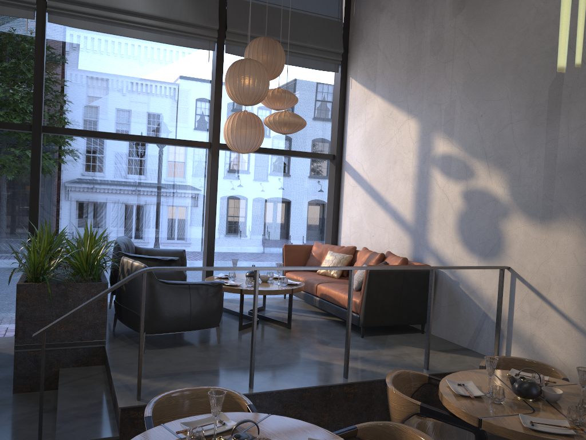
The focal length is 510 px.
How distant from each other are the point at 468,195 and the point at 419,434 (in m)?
3.00

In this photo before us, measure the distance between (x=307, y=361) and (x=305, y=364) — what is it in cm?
8

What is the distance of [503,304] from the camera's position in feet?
14.8

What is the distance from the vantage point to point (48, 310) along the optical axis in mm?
4204

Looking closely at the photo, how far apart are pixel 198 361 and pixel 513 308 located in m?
2.73

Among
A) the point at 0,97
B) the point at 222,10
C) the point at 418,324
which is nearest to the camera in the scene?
the point at 418,324

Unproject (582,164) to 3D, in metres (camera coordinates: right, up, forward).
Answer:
(2.21, 0.43, 3.88)

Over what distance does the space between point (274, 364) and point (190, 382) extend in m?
0.77

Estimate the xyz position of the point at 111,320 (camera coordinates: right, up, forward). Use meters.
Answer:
(-1.87, -1.04, 5.24)

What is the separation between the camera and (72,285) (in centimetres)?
427

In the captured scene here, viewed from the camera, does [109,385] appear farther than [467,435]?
Yes

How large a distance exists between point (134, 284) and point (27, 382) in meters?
1.16

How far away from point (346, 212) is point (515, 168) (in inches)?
117

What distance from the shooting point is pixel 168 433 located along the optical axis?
2.36 metres

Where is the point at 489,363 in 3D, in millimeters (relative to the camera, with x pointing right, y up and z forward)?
(1182, -862, 3051)

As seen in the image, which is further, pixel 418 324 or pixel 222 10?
pixel 222 10

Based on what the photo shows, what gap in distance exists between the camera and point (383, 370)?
409cm

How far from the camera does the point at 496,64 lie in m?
4.71

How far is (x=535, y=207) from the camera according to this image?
4.26 metres

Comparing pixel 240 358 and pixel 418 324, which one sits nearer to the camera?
pixel 240 358

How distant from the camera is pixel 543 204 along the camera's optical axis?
4179 millimetres

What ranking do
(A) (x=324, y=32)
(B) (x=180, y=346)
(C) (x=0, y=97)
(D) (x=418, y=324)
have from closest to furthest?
(B) (x=180, y=346) < (D) (x=418, y=324) < (C) (x=0, y=97) < (A) (x=324, y=32)

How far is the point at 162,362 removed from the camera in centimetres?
400
